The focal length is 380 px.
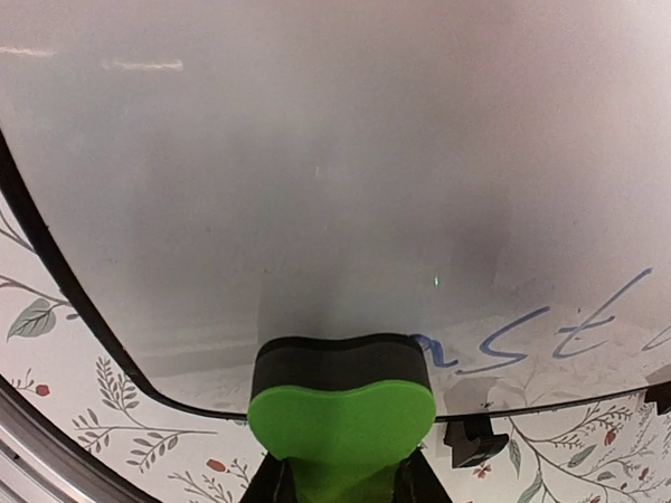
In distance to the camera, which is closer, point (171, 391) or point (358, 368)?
point (358, 368)

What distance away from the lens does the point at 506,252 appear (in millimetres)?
62

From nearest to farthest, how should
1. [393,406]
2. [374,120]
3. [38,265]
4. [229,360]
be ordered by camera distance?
[374,120] → [393,406] → [229,360] → [38,265]

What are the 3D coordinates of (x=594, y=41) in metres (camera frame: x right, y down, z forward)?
(0.031, -0.025, 0.034)

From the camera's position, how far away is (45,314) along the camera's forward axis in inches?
5.08

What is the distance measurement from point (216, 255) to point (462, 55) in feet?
0.157

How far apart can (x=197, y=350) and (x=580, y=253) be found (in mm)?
87

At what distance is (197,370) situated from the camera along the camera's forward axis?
94mm

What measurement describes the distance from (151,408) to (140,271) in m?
0.105

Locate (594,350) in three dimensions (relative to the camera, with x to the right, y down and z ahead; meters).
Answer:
(0.079, 0.030, 0.095)

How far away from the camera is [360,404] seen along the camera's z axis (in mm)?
68

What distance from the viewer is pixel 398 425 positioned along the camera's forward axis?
0.070 meters

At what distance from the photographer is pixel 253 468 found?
0.145 meters

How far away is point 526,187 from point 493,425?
0.499ft

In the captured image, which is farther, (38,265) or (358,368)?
(38,265)

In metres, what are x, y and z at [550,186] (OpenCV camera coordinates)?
(0.033, -0.010, 0.052)

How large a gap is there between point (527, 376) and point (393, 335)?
59mm

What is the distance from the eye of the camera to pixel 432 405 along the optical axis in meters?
0.070

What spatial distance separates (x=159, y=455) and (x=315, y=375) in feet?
0.392

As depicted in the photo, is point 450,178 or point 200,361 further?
point 200,361

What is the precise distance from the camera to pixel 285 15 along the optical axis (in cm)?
3.4

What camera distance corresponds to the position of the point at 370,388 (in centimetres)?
6.7

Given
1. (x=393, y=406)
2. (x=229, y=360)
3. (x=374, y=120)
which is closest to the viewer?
(x=374, y=120)
